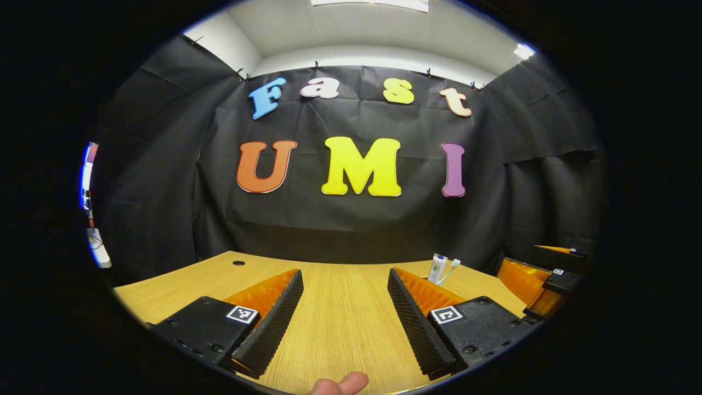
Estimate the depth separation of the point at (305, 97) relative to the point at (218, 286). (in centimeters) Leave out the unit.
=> 38.4
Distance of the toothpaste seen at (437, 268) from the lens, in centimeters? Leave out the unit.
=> 31.5
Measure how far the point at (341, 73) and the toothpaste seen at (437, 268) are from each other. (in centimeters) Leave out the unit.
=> 105.5
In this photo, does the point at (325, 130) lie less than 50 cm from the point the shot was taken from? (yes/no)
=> No.
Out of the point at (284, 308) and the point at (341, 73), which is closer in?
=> point at (284, 308)
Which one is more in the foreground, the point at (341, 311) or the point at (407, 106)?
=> point at (341, 311)
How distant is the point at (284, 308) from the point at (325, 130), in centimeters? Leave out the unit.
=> 72.3
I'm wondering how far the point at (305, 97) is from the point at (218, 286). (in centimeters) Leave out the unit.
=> 90.7
